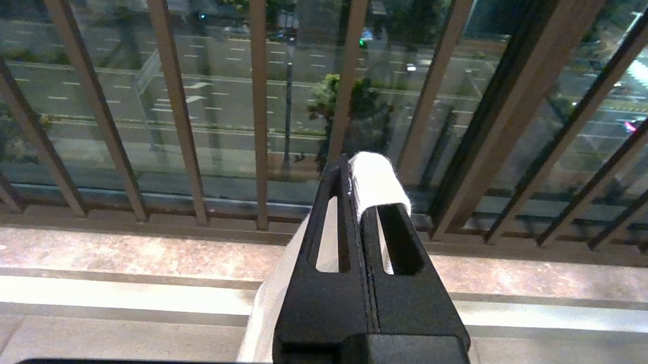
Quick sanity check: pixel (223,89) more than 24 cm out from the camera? yep
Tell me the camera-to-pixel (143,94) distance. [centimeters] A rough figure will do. 56 cm
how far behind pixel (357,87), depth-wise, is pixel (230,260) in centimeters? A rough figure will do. 21 cm
